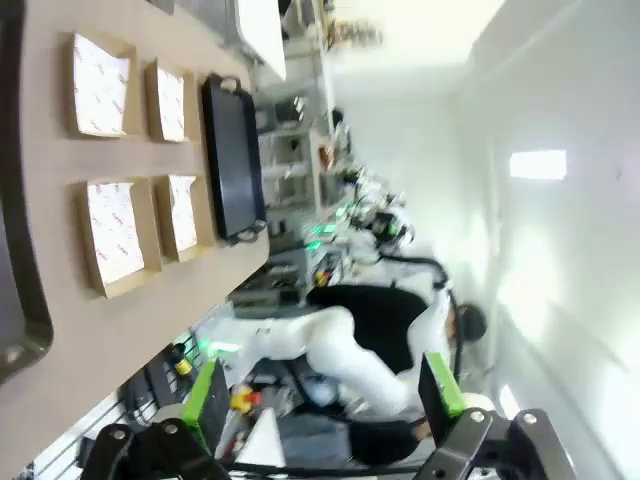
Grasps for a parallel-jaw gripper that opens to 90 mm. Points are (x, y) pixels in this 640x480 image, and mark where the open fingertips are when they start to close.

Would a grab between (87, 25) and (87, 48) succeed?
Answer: Yes

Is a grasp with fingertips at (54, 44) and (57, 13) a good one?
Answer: No

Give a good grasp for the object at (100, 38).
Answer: [[61, 49], [80, 64]]

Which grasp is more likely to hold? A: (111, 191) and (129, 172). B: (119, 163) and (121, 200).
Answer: B

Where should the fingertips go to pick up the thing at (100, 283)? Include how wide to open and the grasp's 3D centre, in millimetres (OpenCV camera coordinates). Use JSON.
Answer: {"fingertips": [[102, 164], [105, 200]], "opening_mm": 49, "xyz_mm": [-286, -83, 416]}

